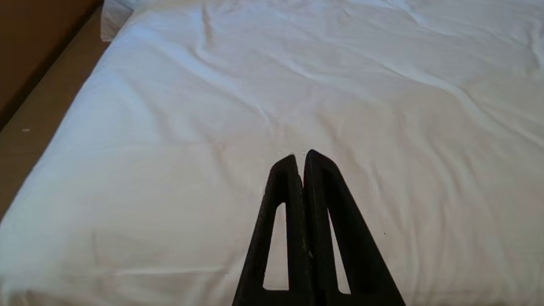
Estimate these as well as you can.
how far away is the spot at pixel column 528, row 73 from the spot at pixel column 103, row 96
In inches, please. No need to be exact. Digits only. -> 23
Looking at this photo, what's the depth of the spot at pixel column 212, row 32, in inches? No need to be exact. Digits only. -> 28
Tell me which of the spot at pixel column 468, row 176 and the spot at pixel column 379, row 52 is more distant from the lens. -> spot at pixel column 379, row 52
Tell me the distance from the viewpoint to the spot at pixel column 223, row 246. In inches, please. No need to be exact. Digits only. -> 14
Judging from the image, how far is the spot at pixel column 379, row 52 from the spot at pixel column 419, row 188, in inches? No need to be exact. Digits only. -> 12
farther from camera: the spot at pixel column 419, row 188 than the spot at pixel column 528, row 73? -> no
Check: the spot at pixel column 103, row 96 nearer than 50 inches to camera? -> yes
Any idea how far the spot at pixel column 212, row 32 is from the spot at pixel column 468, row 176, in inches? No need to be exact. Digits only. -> 19
